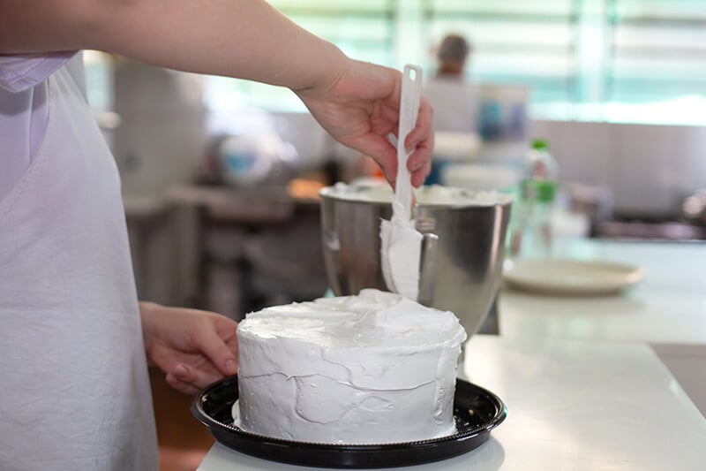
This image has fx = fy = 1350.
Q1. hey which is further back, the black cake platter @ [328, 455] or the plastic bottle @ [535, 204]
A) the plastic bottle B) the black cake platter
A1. A

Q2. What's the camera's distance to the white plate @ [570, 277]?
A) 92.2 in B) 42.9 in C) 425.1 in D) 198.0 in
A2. A

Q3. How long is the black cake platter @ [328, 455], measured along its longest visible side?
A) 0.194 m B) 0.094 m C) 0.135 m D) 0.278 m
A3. D

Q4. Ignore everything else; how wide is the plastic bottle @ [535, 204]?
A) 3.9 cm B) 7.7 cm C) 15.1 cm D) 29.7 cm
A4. B

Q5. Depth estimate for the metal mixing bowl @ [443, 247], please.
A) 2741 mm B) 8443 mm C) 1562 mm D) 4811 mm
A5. C

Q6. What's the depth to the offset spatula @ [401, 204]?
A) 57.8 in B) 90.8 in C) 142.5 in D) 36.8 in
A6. A

